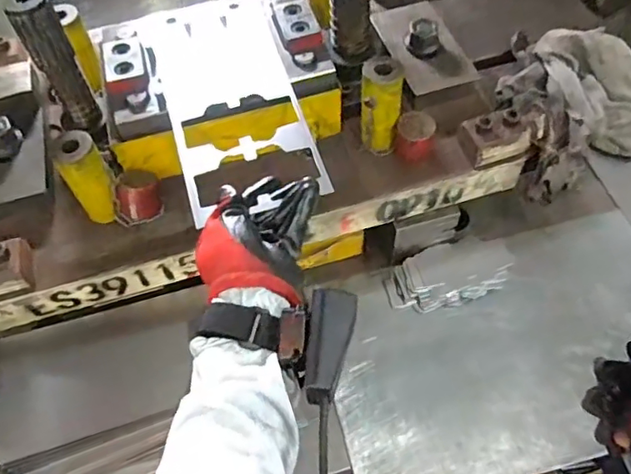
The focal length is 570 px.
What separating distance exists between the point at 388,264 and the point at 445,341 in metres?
0.112

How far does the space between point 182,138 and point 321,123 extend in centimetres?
15.5

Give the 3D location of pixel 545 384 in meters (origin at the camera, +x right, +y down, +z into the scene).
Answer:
(0.247, 0.158, 0.611)

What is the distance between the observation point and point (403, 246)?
2.172 ft

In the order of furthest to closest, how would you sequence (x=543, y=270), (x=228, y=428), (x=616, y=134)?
(x=616, y=134)
(x=543, y=270)
(x=228, y=428)

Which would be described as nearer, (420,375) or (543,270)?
(420,375)

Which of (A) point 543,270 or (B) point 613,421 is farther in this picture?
(A) point 543,270

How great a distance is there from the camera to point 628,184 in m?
0.737

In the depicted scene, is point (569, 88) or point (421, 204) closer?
point (421, 204)

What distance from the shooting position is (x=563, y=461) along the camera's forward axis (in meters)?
0.559

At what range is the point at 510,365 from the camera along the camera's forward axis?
2.058ft

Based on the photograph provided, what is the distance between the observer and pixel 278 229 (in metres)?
0.468

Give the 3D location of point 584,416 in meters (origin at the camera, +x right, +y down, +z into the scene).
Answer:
(0.276, 0.184, 0.583)

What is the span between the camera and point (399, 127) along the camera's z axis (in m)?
0.580

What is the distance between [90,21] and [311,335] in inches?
49.21

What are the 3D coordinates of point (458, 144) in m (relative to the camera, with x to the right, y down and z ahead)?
(0.156, -0.101, 0.623)

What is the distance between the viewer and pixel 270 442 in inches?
13.18

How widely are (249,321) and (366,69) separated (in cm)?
29.8

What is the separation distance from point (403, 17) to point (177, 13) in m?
0.271

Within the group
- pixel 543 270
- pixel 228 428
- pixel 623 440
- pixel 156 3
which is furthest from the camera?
pixel 156 3

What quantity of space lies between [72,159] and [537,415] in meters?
0.522

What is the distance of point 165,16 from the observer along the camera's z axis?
63.2cm

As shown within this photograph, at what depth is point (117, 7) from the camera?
1.362 meters
